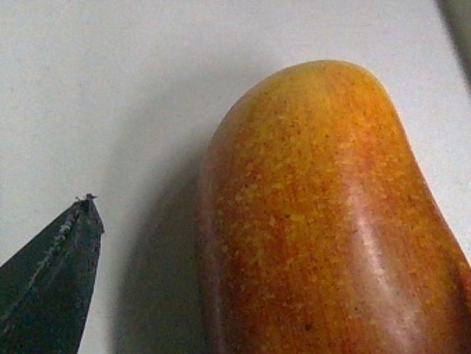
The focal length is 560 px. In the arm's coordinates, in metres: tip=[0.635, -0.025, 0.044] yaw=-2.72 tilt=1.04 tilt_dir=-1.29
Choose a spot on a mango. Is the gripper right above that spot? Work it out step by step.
Mango: at (341, 238)
Where the gripper would land: (322, 226)
Error right in the image ≈ 0.003 m
Error up in the image ≈ -0.003 m
Image right, in the arm's axes = (cos(yaw), sin(yaw)) = (cos(-2.72), sin(-2.72)) = (-0.912, -0.409)
Image up, in the arm's axes = (-sin(yaw), cos(yaw)) = (0.409, -0.912)
Move = error right × image right + error up × image up = 0.003 × (-0.912, -0.409) + (-0.003) × (0.409, -0.912) = (-0.004, 0.002) m
Target = tip + move = (0.635, -0.025) + (-0.004, 0.002) = (0.631, -0.023) m
Length of the move = √((-0.004)² + 0.002²) = 0.004 m
Lined up (within 0.02 m)? 0.004 < 0.02, so yes
